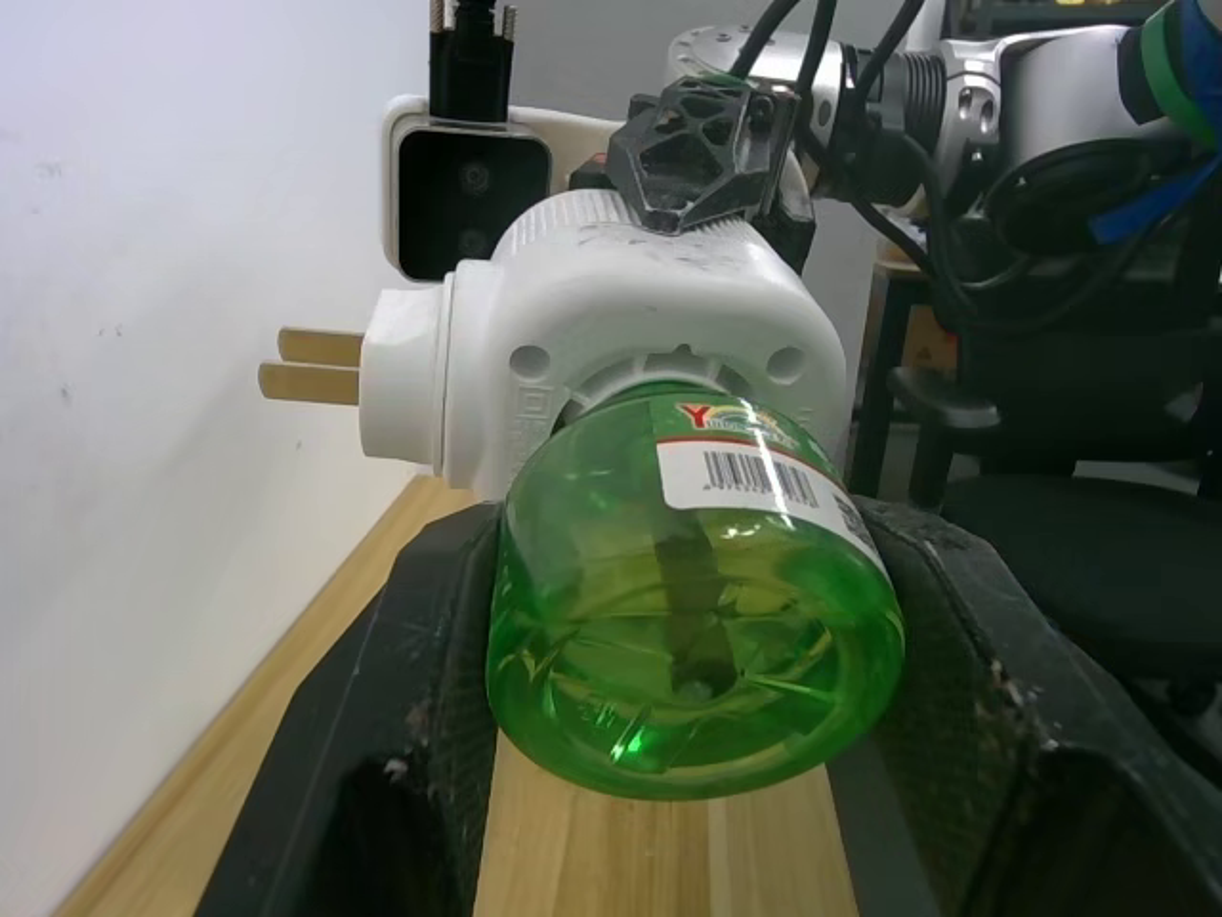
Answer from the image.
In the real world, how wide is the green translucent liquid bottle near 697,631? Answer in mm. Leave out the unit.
39
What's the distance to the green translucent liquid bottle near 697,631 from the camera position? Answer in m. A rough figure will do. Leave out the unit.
0.07
